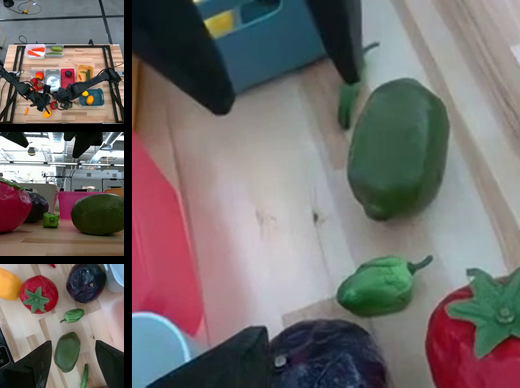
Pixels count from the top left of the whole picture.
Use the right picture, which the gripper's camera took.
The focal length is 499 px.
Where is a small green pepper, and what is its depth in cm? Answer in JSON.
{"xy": [381, 284], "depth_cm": 24.2}
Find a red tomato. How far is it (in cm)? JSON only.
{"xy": [511, 353], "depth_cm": 17.7}
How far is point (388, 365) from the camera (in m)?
0.246
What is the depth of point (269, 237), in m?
0.287
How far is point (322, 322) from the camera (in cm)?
22.0
